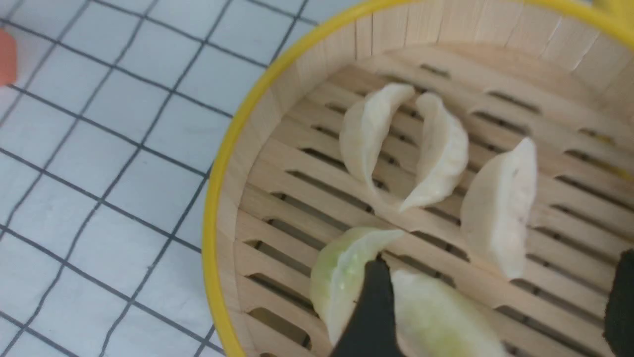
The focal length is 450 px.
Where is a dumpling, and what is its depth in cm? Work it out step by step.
Location: (498, 200)
Endpoints: (463, 199), (529, 210)
Apparent size = sqrt((529 - 463)^2 + (210 - 199)^2) = 67 px
Real size: about 3.0 cm
Distance from the camera = focal length * real size / apparent size = 450 * 3.0 / 67 = 20.1 cm
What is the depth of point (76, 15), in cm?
30.9
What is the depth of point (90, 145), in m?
0.28
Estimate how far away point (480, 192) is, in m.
0.21
